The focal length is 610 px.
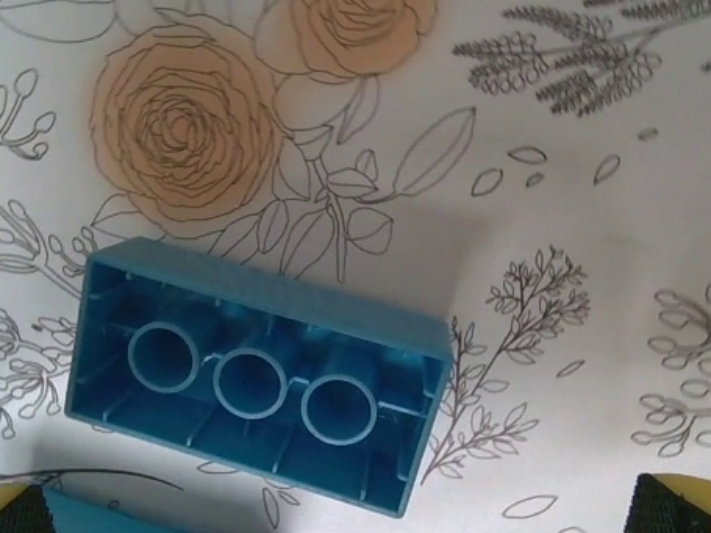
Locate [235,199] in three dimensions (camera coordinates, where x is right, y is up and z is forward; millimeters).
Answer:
(-24, 13, 121)

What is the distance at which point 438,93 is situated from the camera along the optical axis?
0.371ft

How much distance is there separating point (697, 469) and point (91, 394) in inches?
4.69

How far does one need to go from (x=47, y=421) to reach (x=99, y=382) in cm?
3.5

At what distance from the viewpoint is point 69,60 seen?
4.66 inches

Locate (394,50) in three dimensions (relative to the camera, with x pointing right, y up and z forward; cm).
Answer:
(0.7, 3.9, 11.2)

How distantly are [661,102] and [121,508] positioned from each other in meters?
0.14

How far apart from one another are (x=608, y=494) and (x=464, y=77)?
88 mm

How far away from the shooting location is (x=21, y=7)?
0.12 meters

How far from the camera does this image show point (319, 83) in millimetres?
115

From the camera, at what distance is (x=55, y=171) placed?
0.12m

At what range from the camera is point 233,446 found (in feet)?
0.36

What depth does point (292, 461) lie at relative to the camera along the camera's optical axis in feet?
0.36

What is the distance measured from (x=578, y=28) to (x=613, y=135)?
0.065 ft

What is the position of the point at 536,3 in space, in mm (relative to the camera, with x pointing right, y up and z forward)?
(32, 46, 108)

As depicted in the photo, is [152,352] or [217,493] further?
[217,493]

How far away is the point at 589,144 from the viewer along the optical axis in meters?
0.11

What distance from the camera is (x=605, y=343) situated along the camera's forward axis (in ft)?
0.39

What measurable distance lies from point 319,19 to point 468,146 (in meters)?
0.04
